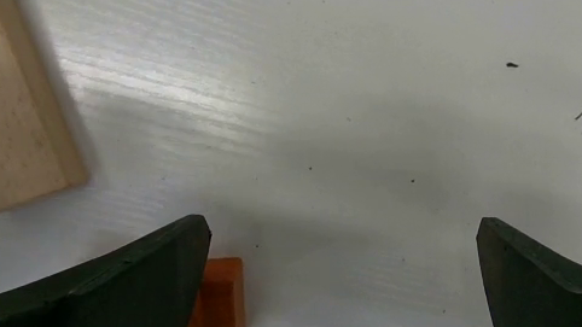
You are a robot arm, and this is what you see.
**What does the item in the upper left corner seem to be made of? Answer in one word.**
Wood

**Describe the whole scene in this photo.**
The camera looks down on a pale, slightly shiny surface scattered with small dark specks. A tan block is partly in view at the upper left, and an orange object pokes out at the bottom left. Two dark gripper fingers reach in from the lower corners, and most of the surface between them is empty.

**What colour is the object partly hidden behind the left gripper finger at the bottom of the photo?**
Reddish orange

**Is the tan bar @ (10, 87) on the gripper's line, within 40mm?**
No

